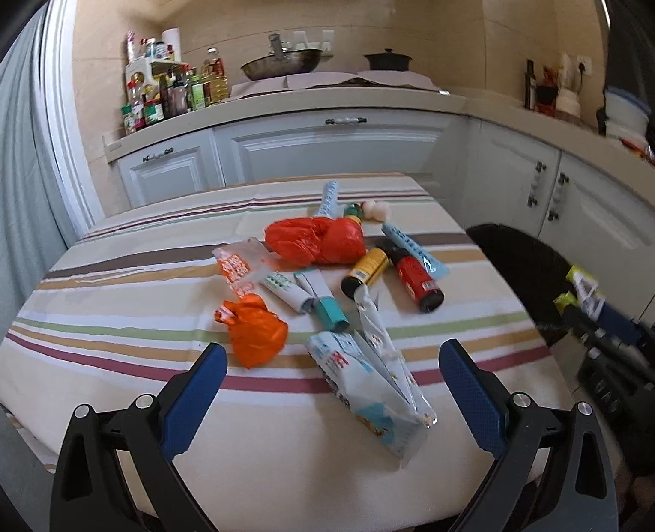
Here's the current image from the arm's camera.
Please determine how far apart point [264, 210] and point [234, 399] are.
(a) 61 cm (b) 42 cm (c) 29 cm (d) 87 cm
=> c
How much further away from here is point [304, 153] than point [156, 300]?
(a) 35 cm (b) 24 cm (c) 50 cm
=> c
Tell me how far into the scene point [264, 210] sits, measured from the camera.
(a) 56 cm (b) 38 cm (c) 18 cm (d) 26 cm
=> b
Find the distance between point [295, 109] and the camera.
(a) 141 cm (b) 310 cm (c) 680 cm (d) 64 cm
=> d
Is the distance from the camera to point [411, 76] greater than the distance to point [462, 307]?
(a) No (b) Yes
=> b
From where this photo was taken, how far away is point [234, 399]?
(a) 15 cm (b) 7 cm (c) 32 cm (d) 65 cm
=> a
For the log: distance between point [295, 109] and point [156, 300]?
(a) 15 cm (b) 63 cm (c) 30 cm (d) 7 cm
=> b
